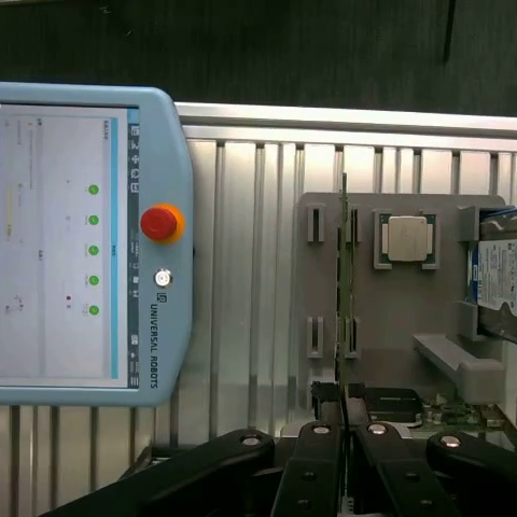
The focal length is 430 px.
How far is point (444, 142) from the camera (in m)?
0.431
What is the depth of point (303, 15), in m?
1.252
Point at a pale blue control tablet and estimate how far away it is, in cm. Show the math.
Position in the image: (84, 166)
Opposite edges: (85, 86), (85, 404)
Span in pixels = 404 - 86 = 318 px
Physical span ≈ 29.1 cm
Distance from the camera = focal length × physical span / span in pixels = 430 × 29.1 / 318 = 39.3 cm
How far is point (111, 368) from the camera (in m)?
0.398
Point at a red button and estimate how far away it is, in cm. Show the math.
Position in the image: (158, 221)
Opposite edges: (146, 211), (170, 235)
Span in pixels = √((170 - 146)² + (235 - 211)²) = 34 px
Physical span ≈ 2.9 cm
Distance from the camera = focal length × physical span / span in pixels = 430 × 2.9 / 34 = 36.7 cm
